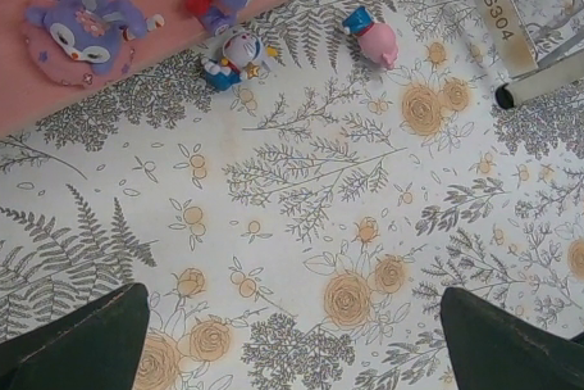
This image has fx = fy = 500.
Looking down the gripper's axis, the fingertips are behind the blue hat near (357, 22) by 28.3 cm.
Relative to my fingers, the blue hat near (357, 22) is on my right.
